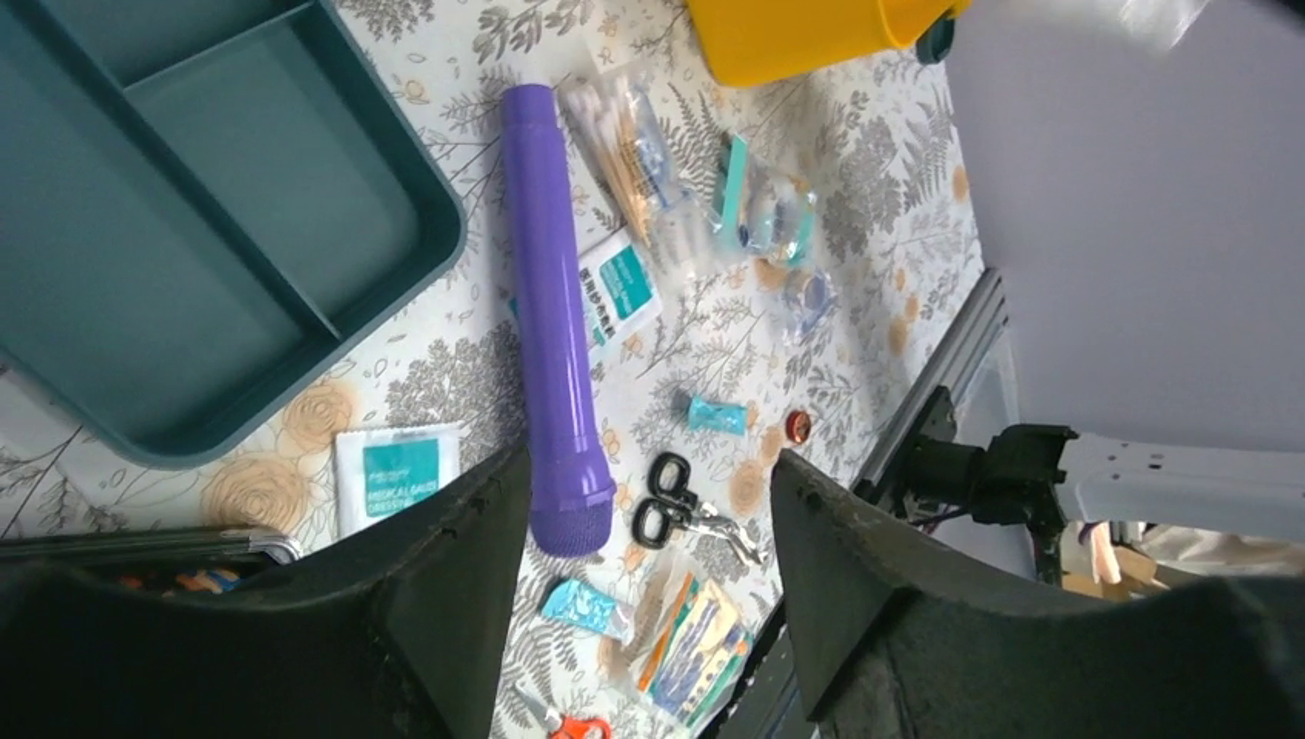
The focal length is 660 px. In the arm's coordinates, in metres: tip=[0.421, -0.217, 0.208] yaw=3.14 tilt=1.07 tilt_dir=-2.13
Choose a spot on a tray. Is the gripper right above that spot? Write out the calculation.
Tray: at (233, 208)
Where the gripper would land: (341, 409)
Offset right in the picture ≈ -0.041 m
Offset up in the picture ≈ 0.079 m
Picture right, in the arm's axes = (cos(yaw), sin(yaw)) = (cos(3.14), sin(3.14)) = (-1.000, 0.002)
Picture up, in the arm's axes = (-sin(yaw), cos(yaw)) = (-0.002, -1.000)
Move = offset right × picture right + offset up × picture up = -0.041 × (-1.000, 0.002) + 0.079 × (-0.002, -1.000) = (0.041, -0.079) m
Goal = tip + move = (0.421, -0.217) + (0.041, -0.079) = (0.462, -0.296) m
Distance to move = √(0.041² + (-0.079)²) = 0.089 m
Lined up (within 0.02 m)? 0.089 ≥ 0.02, so no
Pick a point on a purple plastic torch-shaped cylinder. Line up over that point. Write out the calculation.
Purple plastic torch-shaped cylinder: at (573, 488)
Where the gripper would land: (341, 409)
Offset right in the picture ≈ 0.095 m
Offset up in the picture ≈ -0.042 m
Picture right, in the arm's axes = (cos(yaw), sin(yaw)) = (cos(3.14), sin(3.14)) = (-1.000, 0.002)
Picture up, in the arm's axes = (-sin(yaw), cos(yaw)) = (-0.002, -1.000)
Move = offset right × picture right + offset up × picture up = 0.095 × (-1.000, 0.002) + (-0.042) × (-0.002, -1.000) = (-0.095, 0.042) m
Goal = tip + move = (0.421, -0.217) + (-0.095, 0.042) = (0.326, -0.175) m
Distance to move = √((-0.095)² + 0.042²) = 0.104 m
Lined up to begin with (within 0.02 m)? 0.104 ≥ 0.02, so no
